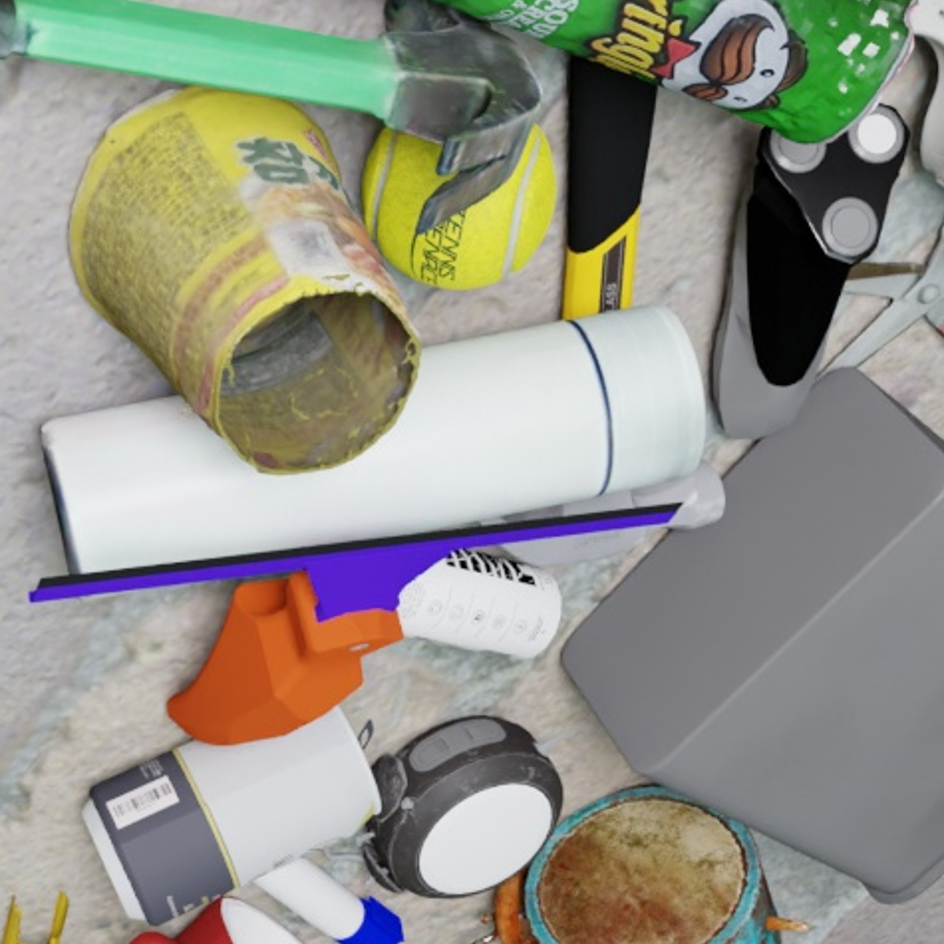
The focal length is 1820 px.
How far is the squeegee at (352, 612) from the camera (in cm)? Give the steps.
Endpoints: (31, 592), (678, 514)
Real size ≈ 24.2 cm
Size in the image = √((678 − 31)² + (592 − 514)²) = 652 px
Distance = focal length × real size / size in the image = 1820 × 24.2 / 652 = 67.6 cm
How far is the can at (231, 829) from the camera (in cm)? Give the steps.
Endpoints: (103, 865), (362, 748)
Real size ≈ 11.9 cm
Size in the image = √((362 − 103)² + (865 − 748)²) = 284 px
Distance = focal length × real size / size in the image = 1820 × 11.9 / 284 = 76.3 cm
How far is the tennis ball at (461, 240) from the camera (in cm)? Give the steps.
Endpoints: (361, 205), (556, 205)
Real size ≈ 6.6 cm
Size in the image = 556 − 361 = 195 px
Distance = focal length × real size / size in the image = 1820 × 6.6 / 195 = 61.6 cm
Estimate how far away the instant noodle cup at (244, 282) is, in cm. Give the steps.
Endpoints: (151, 100), (325, 469)
Real size ≈ 13.1 cm
Size in the image = √((325 − 151)² + (469 − 100)²) = 408 px
Distance = focal length × real size / size in the image = 1820 × 13.1 / 408 = 58.4 cm
